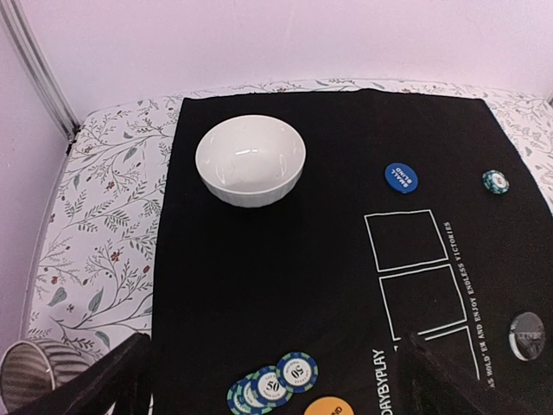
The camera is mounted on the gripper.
The approach-axis offset between the TCP and the orange disc at pixel 331,405 is 61 mm.
The approach-axis offset between the TCP and the blue disc at pixel 400,176 is 288 mm.
The approach-axis offset between the TCP and the white bowl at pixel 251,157 is 285 mm.
For the jaws to point directly at the orange disc at pixel 331,405, the camera frame direction is down.
Relative to my fingers, the blue disc at pixel 400,176 is on my right.
The sideways correction needed to align the end effector with the white bowl is 29 mm to the left.
